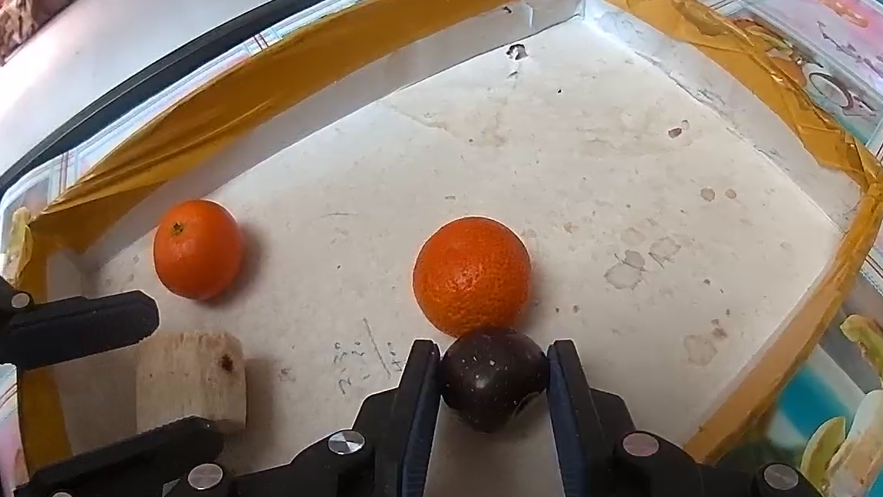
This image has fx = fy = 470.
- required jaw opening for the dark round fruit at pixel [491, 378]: 3 centimetres
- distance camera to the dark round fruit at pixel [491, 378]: 11 centimetres
